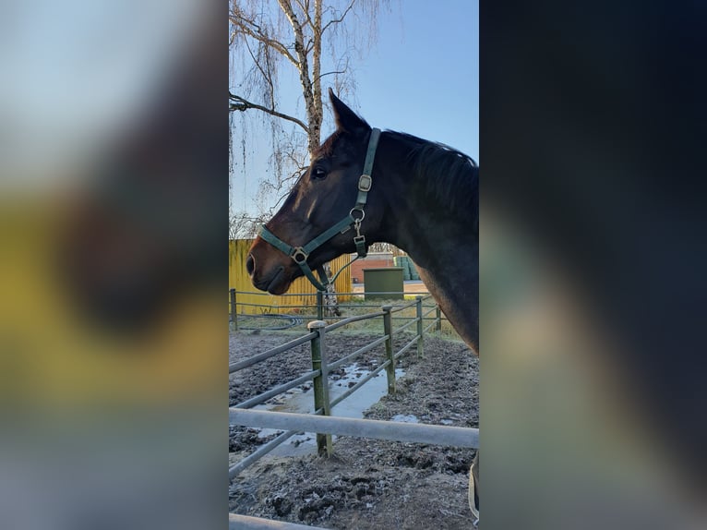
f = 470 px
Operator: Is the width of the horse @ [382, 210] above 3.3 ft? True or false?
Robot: false
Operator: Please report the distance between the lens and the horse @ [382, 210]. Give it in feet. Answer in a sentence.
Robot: It's roughly 5.0 ft from the lens.
